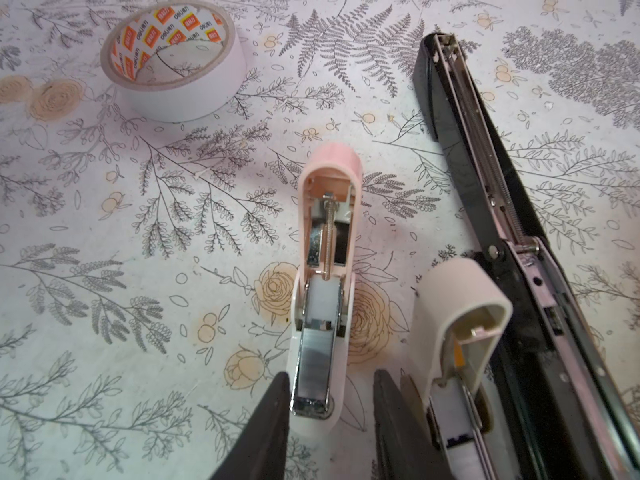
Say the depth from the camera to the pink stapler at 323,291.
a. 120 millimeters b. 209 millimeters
a

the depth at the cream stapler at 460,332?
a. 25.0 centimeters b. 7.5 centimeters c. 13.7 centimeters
b

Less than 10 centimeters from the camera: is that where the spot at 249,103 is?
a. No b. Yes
a

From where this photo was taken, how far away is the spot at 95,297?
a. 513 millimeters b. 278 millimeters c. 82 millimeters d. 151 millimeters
d

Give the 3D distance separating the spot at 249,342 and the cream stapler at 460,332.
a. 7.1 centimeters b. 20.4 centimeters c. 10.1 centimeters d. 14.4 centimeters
c

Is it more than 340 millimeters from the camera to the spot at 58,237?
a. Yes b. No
b

